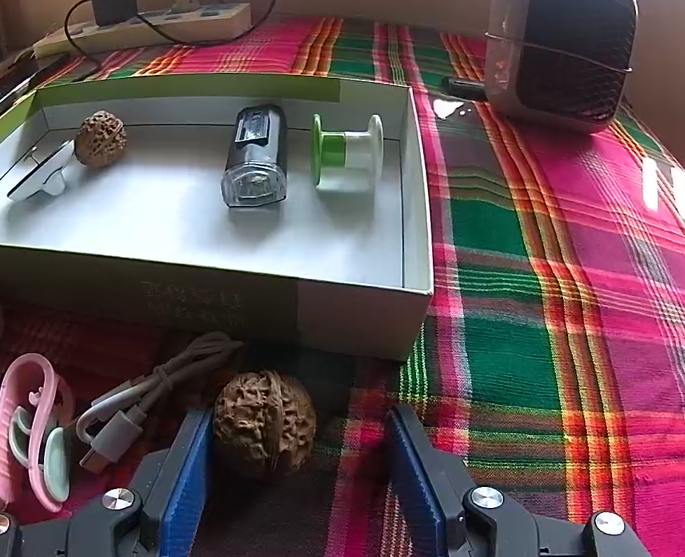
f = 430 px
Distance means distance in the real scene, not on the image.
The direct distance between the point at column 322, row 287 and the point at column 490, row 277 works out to 8.7 cm.
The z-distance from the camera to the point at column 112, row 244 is 16.7 cm.
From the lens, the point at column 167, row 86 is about 21.7 cm away.
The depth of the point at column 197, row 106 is 22.6 cm.
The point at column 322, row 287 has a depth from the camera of 11.7 cm.
